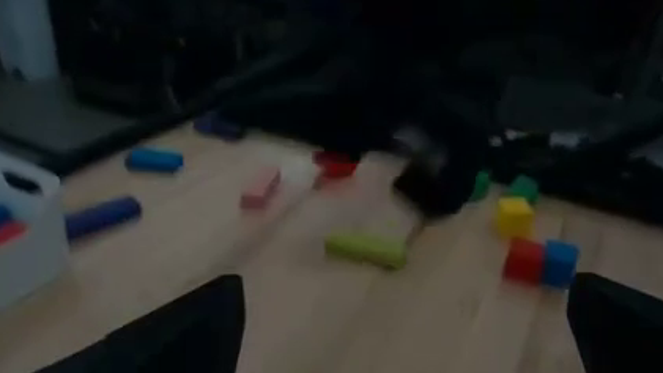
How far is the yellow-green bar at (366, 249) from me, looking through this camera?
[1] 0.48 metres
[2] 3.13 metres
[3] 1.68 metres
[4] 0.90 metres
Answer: 1
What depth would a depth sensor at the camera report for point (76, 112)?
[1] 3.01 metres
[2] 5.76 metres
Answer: 1
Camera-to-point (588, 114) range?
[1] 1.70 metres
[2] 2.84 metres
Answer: 2
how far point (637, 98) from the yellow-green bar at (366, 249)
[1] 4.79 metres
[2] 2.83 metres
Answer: 2
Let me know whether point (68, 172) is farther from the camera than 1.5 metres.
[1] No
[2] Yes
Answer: 1
